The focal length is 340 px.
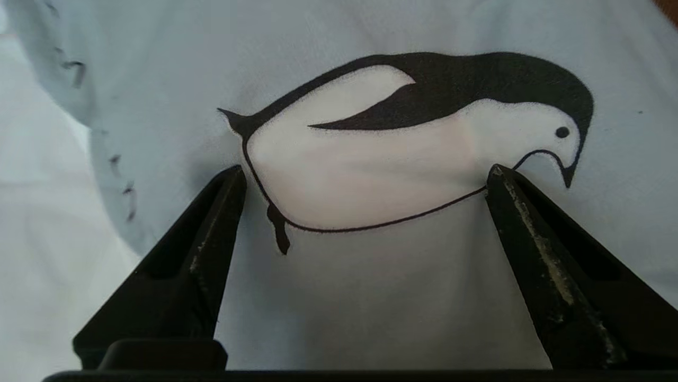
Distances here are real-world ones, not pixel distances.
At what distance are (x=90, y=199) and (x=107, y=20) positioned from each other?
0.611 feet

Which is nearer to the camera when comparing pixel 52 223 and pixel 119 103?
pixel 119 103

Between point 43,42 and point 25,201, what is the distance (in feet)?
0.55

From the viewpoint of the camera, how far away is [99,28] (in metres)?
0.14

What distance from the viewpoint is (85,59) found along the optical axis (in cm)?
14.7

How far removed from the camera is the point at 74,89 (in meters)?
0.15

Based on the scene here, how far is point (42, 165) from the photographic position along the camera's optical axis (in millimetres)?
273

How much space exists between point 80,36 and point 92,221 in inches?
6.88

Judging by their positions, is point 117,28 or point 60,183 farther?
point 60,183

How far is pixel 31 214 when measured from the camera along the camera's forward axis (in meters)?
0.26

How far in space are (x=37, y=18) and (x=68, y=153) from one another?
15.7 cm

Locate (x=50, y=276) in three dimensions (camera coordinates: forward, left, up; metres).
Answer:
(0.248, 0.214, -0.062)

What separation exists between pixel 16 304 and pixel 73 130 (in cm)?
13.8

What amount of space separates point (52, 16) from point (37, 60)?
0.02m

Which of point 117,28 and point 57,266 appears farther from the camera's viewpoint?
point 57,266

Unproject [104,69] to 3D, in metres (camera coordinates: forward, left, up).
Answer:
(0.144, 0.101, 0.052)

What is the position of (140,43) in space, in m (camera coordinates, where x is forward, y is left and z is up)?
(0.136, 0.081, 0.060)

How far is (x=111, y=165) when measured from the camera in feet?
0.47

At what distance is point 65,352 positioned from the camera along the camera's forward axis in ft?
0.77

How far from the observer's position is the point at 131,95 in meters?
0.14

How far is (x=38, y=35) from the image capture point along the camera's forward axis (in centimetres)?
15.7
